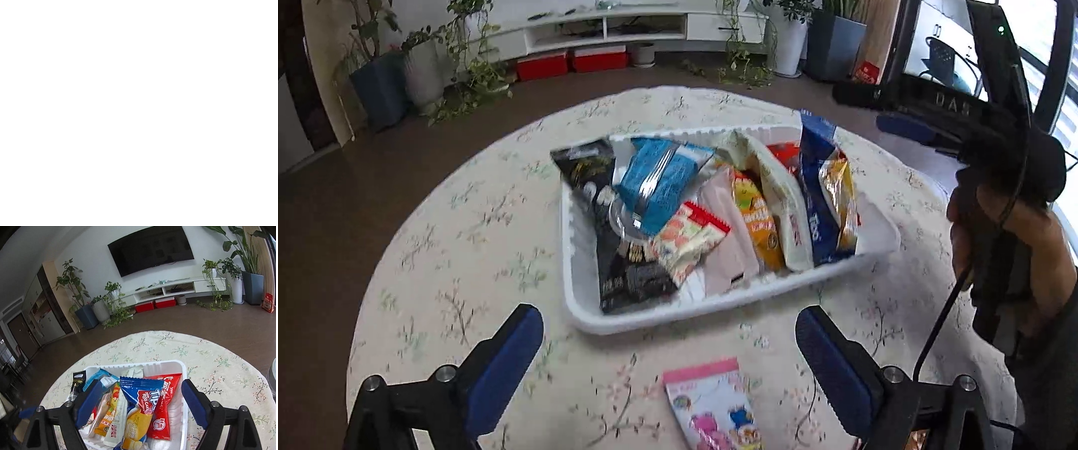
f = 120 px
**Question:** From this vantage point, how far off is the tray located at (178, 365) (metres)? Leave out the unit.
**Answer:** 0.21

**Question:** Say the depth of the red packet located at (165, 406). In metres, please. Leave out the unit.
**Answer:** 0.14

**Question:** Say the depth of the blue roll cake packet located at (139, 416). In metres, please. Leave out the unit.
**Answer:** 0.11

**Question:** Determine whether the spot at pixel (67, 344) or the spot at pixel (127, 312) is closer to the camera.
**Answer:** spot at pixel (127, 312)

